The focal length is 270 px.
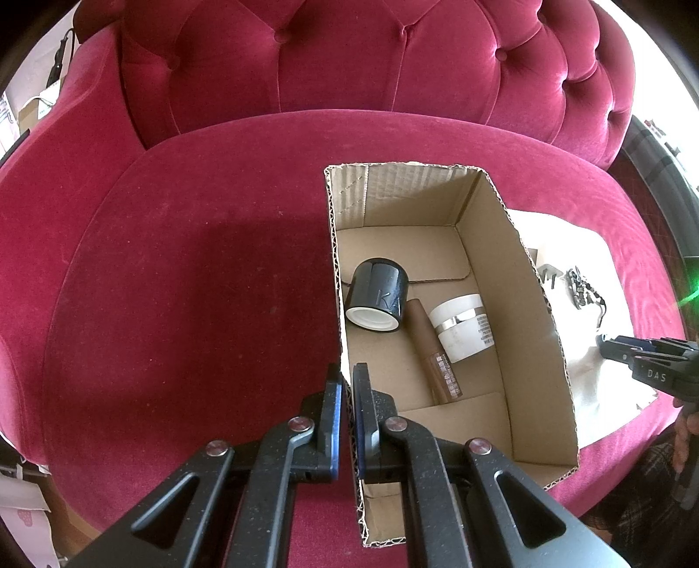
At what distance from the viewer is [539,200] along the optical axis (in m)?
0.262

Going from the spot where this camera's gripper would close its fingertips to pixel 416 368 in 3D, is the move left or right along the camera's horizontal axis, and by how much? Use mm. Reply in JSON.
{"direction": "right", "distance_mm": 46}

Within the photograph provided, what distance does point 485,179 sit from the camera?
0.539 ft

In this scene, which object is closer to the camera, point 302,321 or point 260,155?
point 302,321

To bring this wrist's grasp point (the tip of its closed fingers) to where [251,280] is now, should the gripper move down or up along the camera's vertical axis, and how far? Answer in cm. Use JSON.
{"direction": "up", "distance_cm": 5.0}

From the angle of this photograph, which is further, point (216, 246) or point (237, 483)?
point (216, 246)

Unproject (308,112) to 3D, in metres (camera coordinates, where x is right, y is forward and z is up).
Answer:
(-0.060, 0.324, 0.279)

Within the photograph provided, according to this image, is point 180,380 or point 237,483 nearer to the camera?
point 237,483

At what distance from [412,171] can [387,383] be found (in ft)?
0.479

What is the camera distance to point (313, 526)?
12.2 cm

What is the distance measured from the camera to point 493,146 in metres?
0.309

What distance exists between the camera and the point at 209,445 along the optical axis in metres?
0.064

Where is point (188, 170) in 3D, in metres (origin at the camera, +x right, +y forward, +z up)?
(-0.200, 0.264, 0.164)

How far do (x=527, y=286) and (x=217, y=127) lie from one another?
1.446 feet

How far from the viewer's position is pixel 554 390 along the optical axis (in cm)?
11.1

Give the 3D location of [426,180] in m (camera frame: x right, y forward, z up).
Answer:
(0.057, 0.177, 0.088)

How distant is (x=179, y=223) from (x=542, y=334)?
314 mm

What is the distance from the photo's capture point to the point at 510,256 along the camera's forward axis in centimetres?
15.2

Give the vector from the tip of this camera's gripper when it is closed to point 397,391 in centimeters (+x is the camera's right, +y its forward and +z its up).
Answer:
(3.2, 3.3, -2.3)

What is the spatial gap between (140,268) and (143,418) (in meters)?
0.139

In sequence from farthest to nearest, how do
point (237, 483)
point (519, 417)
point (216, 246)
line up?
point (216, 246) > point (519, 417) > point (237, 483)

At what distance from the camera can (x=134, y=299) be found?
0.605 feet

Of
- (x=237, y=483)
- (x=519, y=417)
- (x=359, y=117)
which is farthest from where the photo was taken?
(x=359, y=117)

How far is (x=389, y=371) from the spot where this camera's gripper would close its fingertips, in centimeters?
4.9

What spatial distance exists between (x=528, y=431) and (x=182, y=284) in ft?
0.922

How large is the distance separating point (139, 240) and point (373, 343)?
0.842 feet

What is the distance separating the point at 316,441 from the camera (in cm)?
7.5
